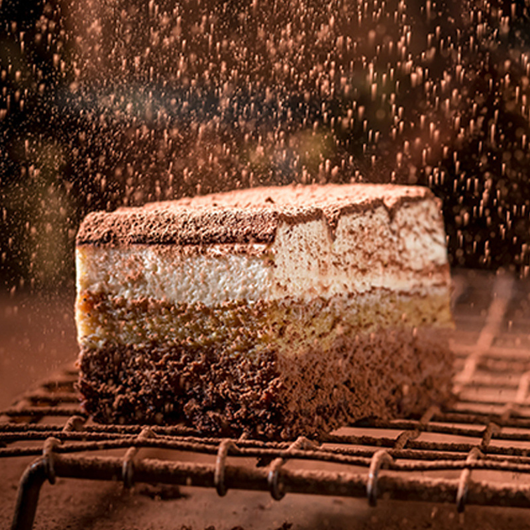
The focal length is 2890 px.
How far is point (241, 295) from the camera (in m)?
0.717
